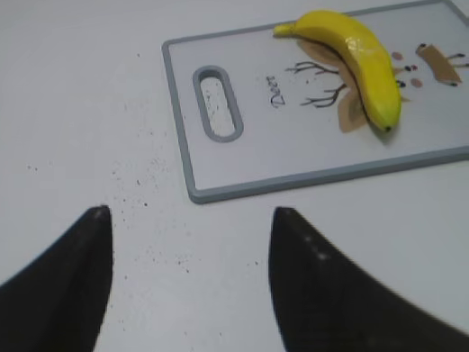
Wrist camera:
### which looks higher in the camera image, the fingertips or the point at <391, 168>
the point at <391, 168>

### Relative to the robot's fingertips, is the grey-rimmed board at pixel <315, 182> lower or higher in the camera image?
higher

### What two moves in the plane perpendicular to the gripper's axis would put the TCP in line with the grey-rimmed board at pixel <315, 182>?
right: 11.6 cm, down: 11.8 cm

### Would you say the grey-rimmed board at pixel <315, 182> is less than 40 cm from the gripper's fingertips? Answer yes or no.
yes

